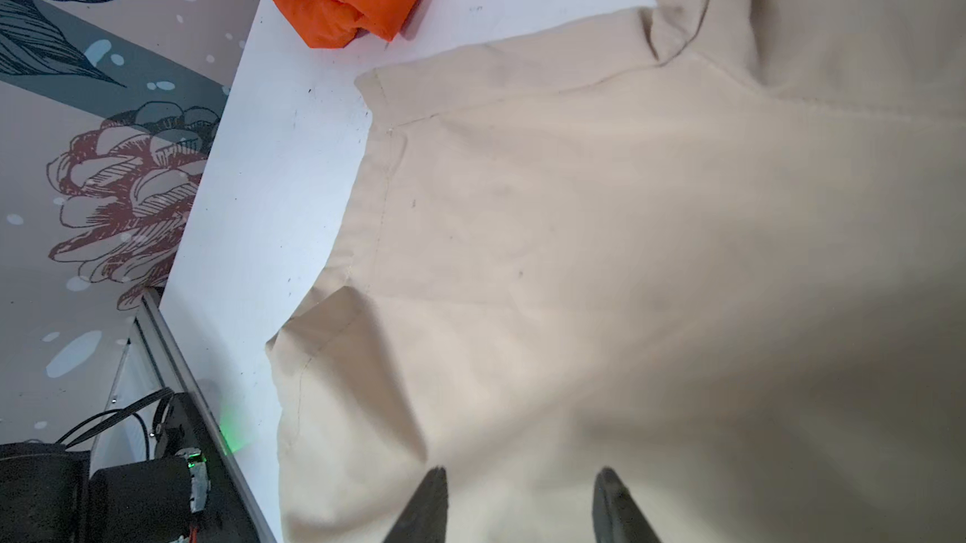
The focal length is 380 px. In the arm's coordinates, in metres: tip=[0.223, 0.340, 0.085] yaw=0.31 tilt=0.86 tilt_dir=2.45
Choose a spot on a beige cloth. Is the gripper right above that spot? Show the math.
Beige cloth: at (695, 256)
Going straight down, the gripper lands at: (598, 445)
Offset right in the picture ≈ 0.040 m
Offset up in the picture ≈ 0.066 m
Picture right, in the arm's axes = (cos(yaw), sin(yaw)) = (cos(0.31), sin(0.31)) = (0.952, 0.305)
Picture up, in the arm's axes = (-sin(yaw), cos(yaw)) = (-0.305, 0.952)
Move = offset right × picture right + offset up × picture up = 0.040 × (0.952, 0.305) + 0.066 × (-0.305, 0.952) = (0.018, 0.075) m
Target = tip + move = (0.223, 0.340) + (0.018, 0.075) = (0.241, 0.415) m
Length of the move = √(0.018² + 0.075²) = 0.077 m
Lined up (within 0.02 m)? 0.077 ≥ 0.02, so no
